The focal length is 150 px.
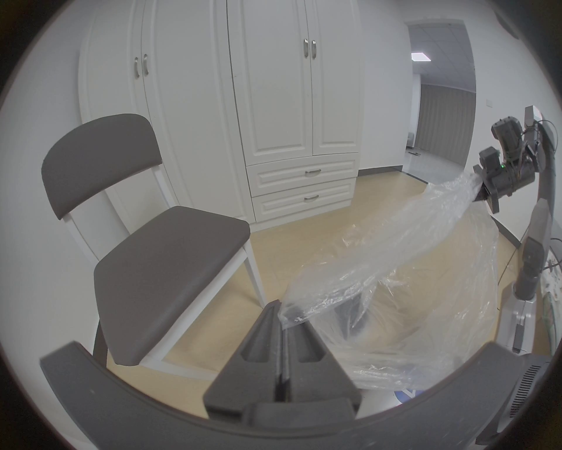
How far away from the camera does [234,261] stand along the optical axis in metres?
0.351

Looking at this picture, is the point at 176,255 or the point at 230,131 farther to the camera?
the point at 230,131

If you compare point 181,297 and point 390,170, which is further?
point 390,170

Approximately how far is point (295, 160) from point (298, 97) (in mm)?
340

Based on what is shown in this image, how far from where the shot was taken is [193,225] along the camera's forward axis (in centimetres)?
36.6

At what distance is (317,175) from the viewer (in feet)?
3.029

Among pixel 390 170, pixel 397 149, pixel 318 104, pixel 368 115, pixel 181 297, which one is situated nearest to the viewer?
pixel 181 297

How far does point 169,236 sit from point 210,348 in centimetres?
47.1

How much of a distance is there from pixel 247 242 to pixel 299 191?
0.660m

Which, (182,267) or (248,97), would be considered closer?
(182,267)

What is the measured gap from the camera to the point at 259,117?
24.92 inches

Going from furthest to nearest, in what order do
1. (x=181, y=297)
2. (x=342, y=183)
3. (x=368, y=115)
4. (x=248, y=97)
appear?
(x=368, y=115)
(x=342, y=183)
(x=248, y=97)
(x=181, y=297)

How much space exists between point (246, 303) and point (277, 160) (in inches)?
28.83

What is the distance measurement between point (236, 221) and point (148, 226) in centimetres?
30.0

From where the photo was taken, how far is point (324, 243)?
894 mm

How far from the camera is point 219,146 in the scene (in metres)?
0.651

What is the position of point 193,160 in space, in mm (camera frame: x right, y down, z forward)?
(-423, -314, 642)

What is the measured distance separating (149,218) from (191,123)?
0.559 meters

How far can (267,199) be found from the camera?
2.984 feet

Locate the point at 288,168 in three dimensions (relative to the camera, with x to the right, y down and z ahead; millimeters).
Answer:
(45, -326, 833)

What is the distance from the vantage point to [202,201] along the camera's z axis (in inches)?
30.42

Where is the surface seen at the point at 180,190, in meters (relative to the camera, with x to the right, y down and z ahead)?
(-0.521, -0.181, 0.693)

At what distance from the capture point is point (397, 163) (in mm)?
1897
